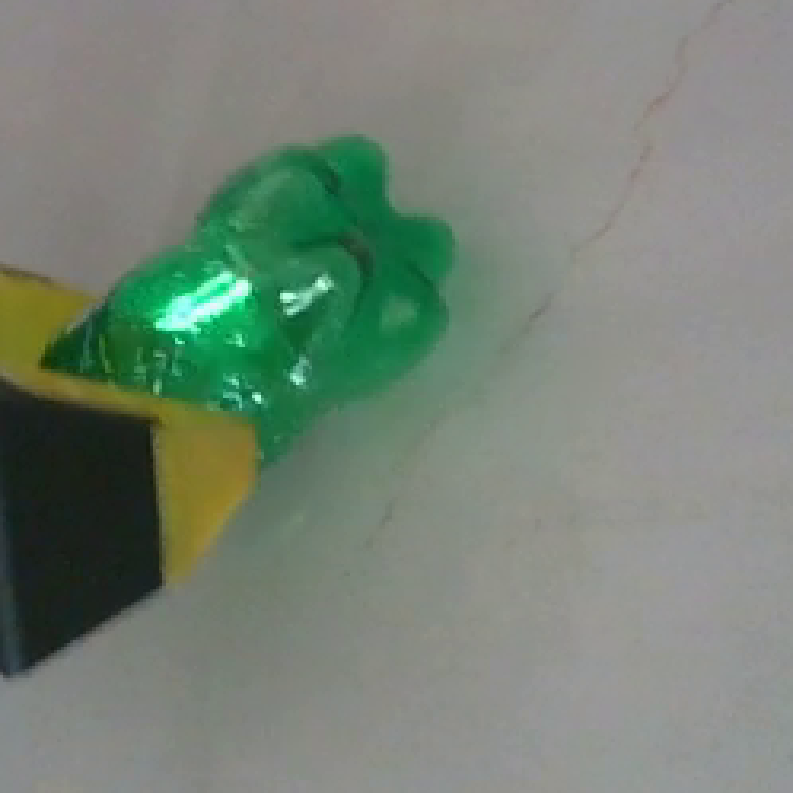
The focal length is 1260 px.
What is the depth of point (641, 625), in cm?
26.5
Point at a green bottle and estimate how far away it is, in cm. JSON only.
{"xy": [294, 304], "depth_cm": 28.3}
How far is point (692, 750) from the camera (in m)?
0.250
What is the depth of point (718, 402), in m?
0.268
